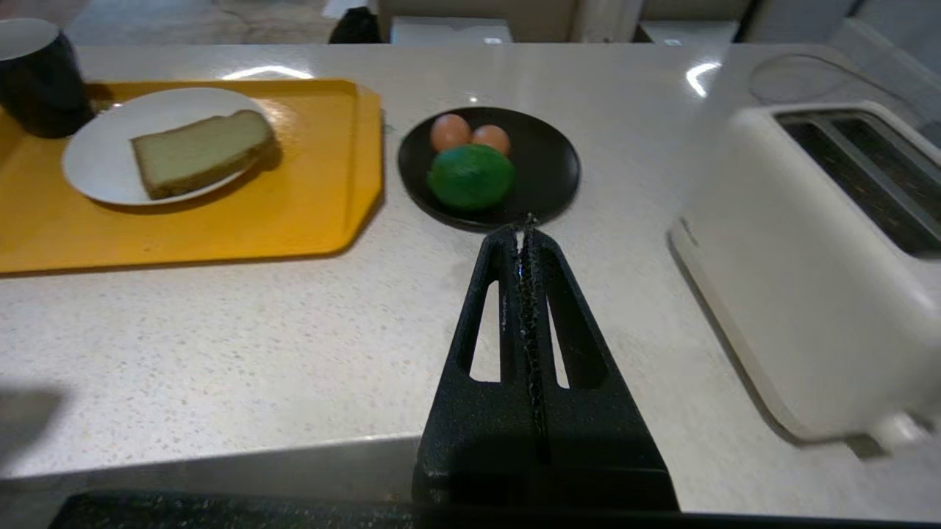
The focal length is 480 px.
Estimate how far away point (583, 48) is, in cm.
72.2
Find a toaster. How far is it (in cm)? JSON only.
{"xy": [816, 272], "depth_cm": 31.0}
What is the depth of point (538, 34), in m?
2.221
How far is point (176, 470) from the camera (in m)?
0.329
